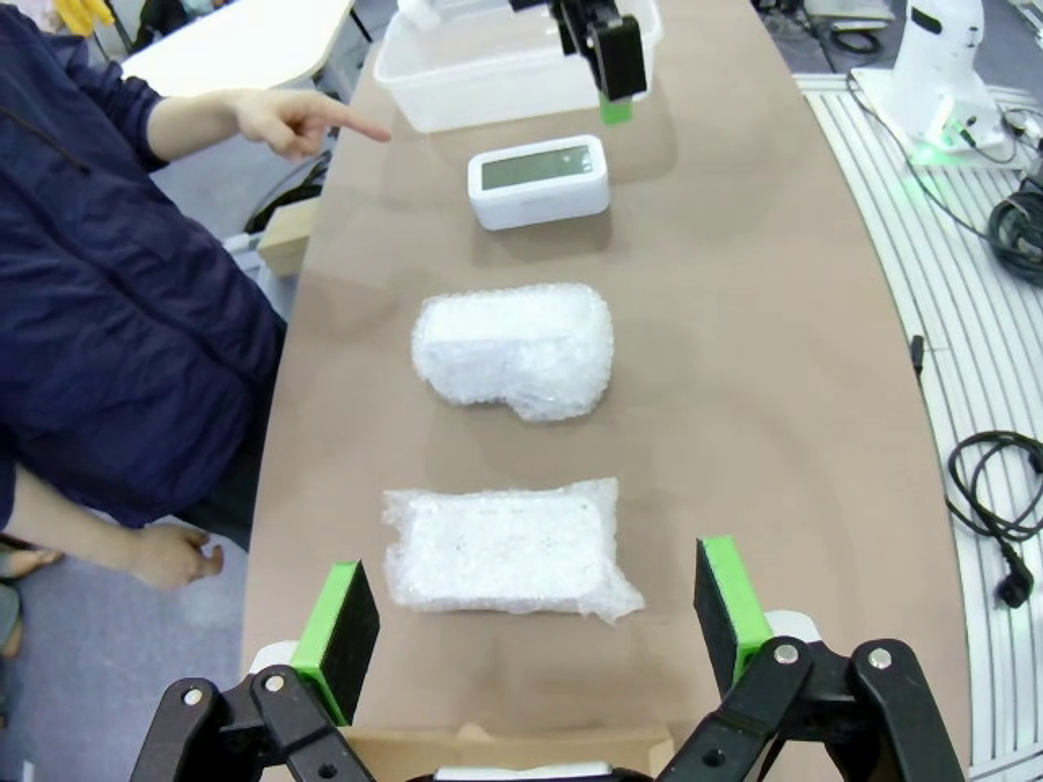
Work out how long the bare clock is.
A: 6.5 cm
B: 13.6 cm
B
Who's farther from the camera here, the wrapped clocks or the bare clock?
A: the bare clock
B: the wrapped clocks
A
